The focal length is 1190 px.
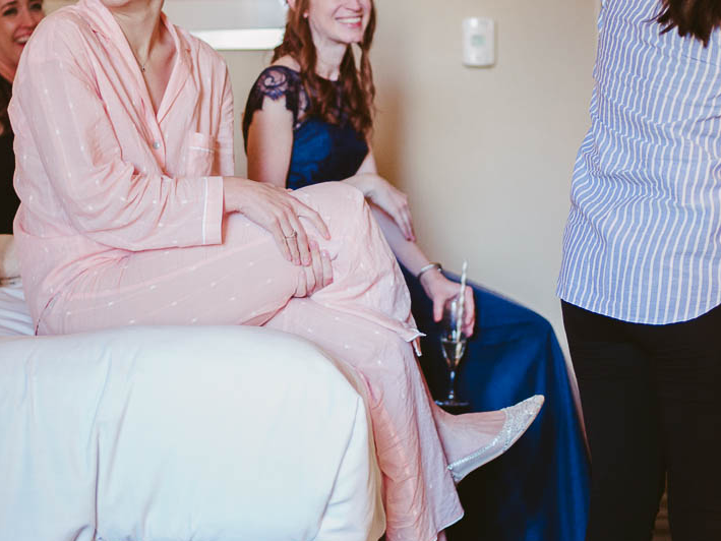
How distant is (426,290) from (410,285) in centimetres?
8

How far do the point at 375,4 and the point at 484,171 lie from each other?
60cm

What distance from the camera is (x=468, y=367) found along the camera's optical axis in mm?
2507

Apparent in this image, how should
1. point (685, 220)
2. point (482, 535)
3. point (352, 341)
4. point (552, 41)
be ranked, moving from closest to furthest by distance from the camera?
point (685, 220) < point (352, 341) < point (482, 535) < point (552, 41)

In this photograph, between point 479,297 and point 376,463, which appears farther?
point 479,297

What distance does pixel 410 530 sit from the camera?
2.04m

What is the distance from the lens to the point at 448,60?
3.55 meters

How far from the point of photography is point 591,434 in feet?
5.77

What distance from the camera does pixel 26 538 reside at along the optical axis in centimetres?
170

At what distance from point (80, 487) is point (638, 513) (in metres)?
0.80

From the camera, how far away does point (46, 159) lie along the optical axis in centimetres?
196

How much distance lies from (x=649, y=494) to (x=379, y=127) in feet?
6.70

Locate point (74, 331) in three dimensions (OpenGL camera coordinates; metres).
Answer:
(-0.48, -0.10, -1.97)

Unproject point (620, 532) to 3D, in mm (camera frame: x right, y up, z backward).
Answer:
(371, -373, -1733)

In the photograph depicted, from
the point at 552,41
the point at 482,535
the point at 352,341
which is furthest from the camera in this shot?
the point at 552,41

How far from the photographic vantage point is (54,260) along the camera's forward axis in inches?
79.1

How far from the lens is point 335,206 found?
2.01m

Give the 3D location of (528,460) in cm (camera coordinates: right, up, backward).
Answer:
(35, -39, -251)

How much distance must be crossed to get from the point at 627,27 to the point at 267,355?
0.69 meters

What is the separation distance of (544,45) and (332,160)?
113 cm

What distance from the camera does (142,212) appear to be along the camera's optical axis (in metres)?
1.93

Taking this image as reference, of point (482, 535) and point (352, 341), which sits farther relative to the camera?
point (482, 535)

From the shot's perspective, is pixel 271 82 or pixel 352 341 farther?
pixel 271 82
